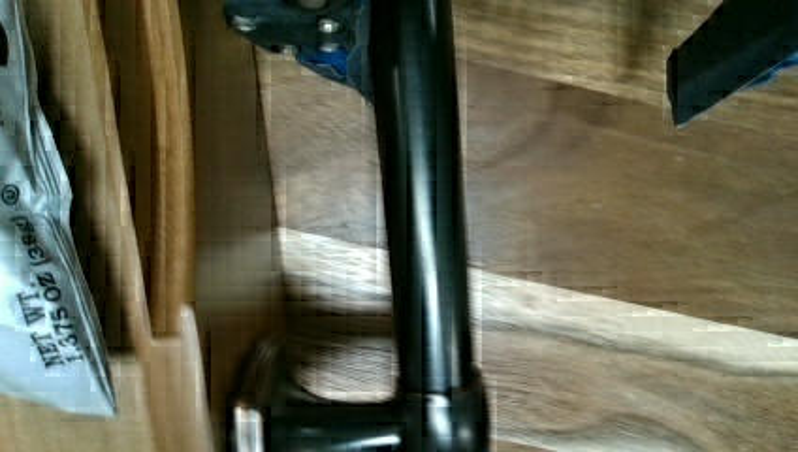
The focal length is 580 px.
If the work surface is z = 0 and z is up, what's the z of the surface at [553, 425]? 0.000m
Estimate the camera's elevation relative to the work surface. 0.212m
